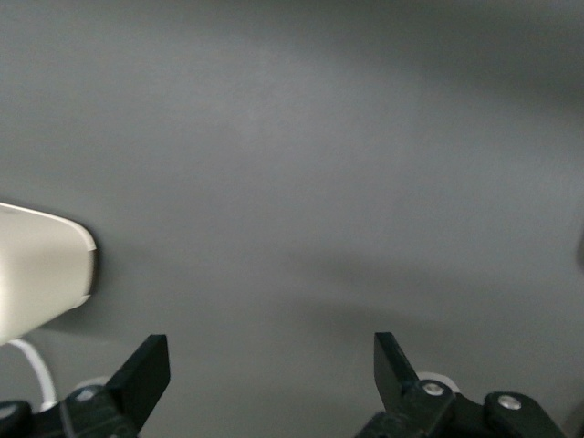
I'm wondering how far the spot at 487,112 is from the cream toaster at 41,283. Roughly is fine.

592 millimeters

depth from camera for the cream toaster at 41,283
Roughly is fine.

413 millimeters

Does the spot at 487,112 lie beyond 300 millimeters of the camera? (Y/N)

Y

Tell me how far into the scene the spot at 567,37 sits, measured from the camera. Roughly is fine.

438 millimeters

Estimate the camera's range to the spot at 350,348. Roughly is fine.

521 millimeters

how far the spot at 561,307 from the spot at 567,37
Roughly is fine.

355 millimeters

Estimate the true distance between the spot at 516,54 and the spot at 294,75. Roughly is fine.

283 millimeters

